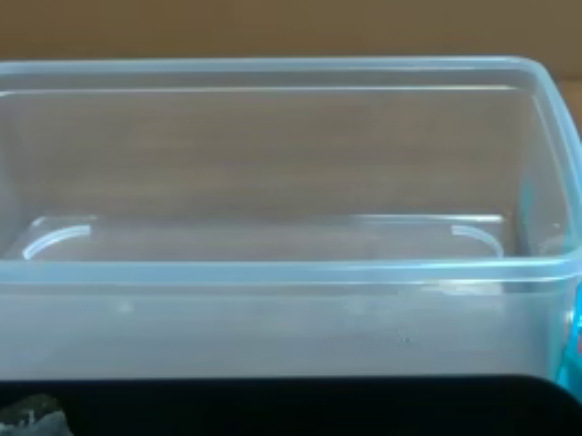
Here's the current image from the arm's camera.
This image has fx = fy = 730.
Is pixel (531, 249) or is pixel (357, 334) the farther one from the camera?
=> pixel (531, 249)
What depth would a depth sensor at the camera report for pixel (522, 343)?
=> approximately 10.1 in
Give me the depth of pixel (148, 354).
=> approximately 11.3 in
Could you tell me how far apart pixel (522, 343) and pixel (43, 300) really are?
=> approximately 6.7 in
Work out how much farther pixel (466, 99) lies from the camera than pixel (43, 300) does.
=> approximately 3.9 in
